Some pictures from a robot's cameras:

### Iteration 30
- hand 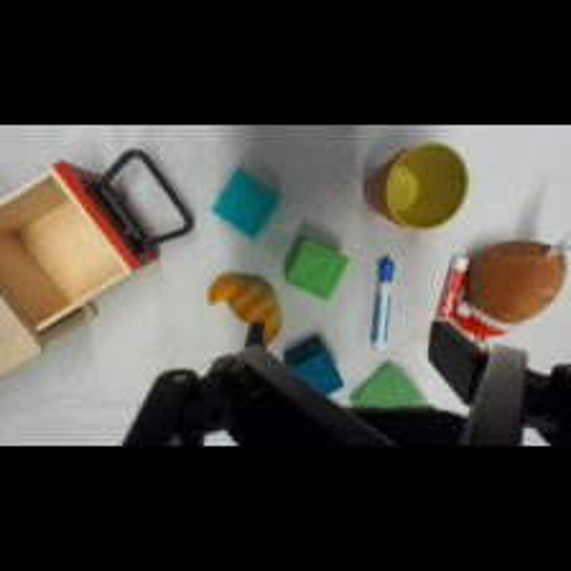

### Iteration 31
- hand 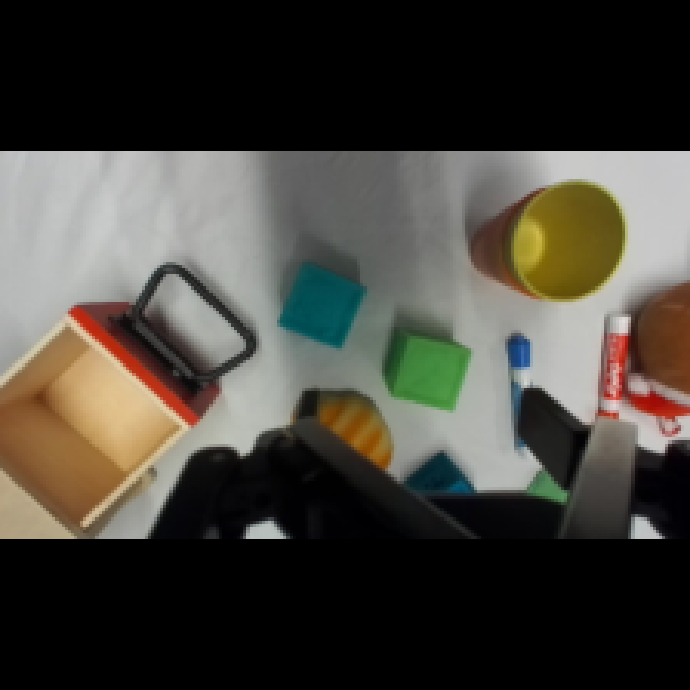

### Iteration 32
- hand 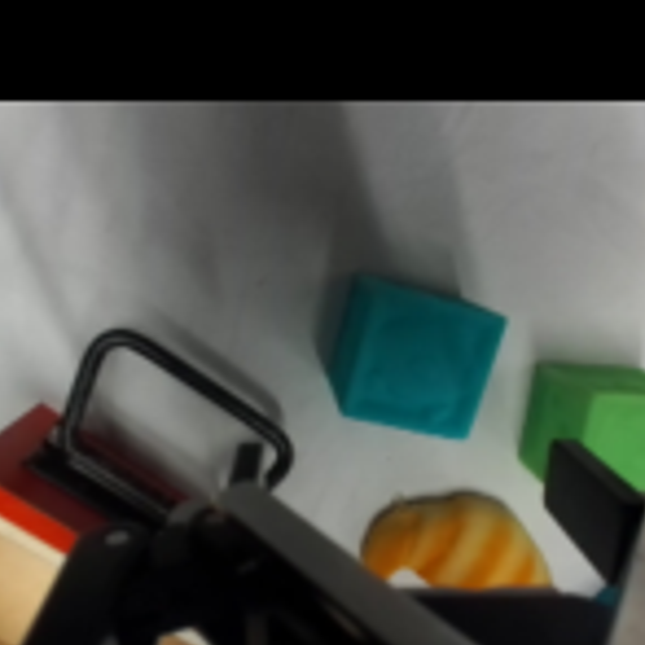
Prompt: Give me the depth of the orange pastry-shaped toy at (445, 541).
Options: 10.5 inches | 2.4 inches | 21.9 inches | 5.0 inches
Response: 10.5 inches

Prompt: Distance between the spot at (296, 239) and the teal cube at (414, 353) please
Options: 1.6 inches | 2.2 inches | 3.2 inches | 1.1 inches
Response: 3.2 inches

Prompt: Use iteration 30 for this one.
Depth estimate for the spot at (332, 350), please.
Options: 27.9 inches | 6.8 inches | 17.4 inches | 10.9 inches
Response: 17.4 inches

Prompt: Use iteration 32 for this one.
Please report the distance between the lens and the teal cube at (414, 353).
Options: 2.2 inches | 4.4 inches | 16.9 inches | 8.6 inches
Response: 8.6 inches

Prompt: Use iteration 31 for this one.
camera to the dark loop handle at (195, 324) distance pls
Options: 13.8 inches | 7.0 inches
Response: 13.8 inches

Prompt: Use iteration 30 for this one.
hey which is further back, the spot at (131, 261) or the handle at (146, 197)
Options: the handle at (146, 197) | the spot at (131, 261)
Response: the handle at (146, 197)

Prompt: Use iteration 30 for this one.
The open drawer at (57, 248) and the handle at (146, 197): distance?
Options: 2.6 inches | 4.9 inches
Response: 4.9 inches

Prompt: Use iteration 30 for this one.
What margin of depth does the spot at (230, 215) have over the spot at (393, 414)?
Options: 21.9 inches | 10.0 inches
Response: 10.0 inches

